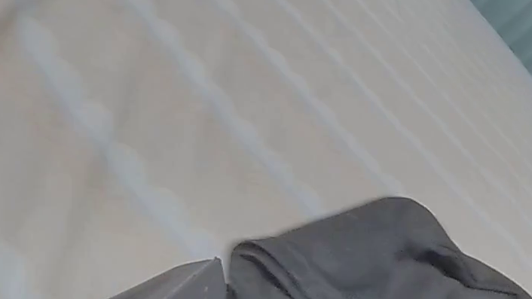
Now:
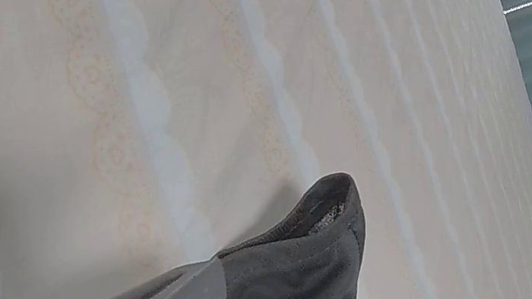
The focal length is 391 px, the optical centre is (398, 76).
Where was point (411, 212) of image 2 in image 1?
[375, 87]
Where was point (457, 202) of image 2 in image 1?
[420, 84]
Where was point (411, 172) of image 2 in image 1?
[365, 63]
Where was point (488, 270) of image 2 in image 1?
[474, 133]
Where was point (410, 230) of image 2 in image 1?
[379, 99]
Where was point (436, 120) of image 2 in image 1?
[378, 31]
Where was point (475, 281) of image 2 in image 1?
[461, 138]
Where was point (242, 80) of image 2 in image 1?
[218, 16]
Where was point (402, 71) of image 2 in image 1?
[334, 2]
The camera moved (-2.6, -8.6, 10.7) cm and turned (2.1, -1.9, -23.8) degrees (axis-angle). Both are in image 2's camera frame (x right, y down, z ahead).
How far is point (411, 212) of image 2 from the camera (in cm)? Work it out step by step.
In image 1: (375, 87)
Lens distortion: small
With the camera's turn undone = (375, 87) rotated by (-2.1, 1.9, 23.8) degrees = (382, 93)
Disparity in y = 93 − 212 = -119 px
Pixels from centre = 93 − 76 = 17 px
Depth = (focal length × move down − pixels from centre × move ahead) / disparity = (391 × (-8.6) − 17 × 10.7) / (-119) = (-3362.6 − 181.9) / (-119) = -3544.5 / (-119) = 29.8 cm
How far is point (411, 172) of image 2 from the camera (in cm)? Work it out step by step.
In image 1: (365, 63)
Lens distortion: small
With the camera's turn undone = (365, 63) rotated by (-2.1, 1.9, 23.8) degrees = (383, 67)
Disparity in y = 67 − 172 = -105 px
Pixels from centre = 67 − 76 = -9 px
Depth = (focal length × move down − pixels from centre × move ahead) / disparity = (391 × (-8.6) − (-9) × 10.7) / (-105) = (-3362.6 − (-96.3)) / (-105) = -3266.3 / (-105) = 31.1 cm
